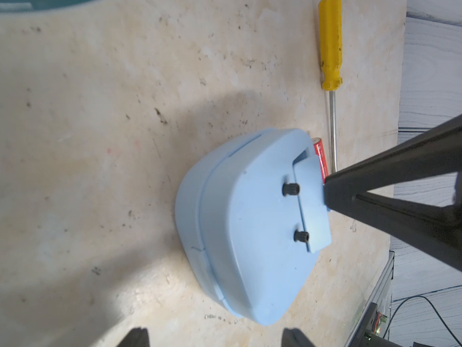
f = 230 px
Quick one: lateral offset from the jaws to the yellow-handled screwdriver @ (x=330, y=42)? right 10.5 centimetres
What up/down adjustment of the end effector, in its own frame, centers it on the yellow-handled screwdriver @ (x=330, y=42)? up 11.7 centimetres
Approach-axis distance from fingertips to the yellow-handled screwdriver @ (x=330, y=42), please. roughly 17.2 centimetres
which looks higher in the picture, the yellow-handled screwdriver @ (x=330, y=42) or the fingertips the yellow-handled screwdriver @ (x=330, y=42)
